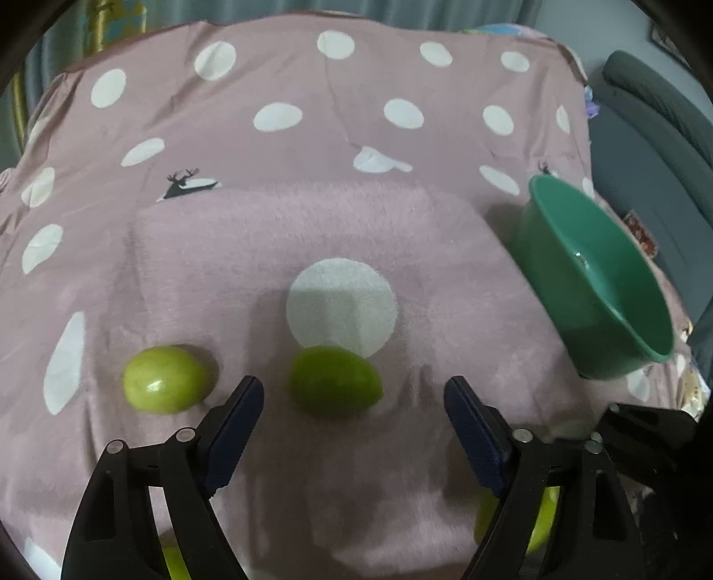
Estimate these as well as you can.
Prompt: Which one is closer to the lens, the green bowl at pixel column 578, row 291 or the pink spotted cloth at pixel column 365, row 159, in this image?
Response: The green bowl

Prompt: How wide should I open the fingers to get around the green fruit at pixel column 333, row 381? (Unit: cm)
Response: 4.2 cm

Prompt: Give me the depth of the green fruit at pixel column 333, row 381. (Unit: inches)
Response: 4.6 in

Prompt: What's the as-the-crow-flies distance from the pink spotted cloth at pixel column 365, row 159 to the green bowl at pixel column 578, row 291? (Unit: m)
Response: 0.234 m

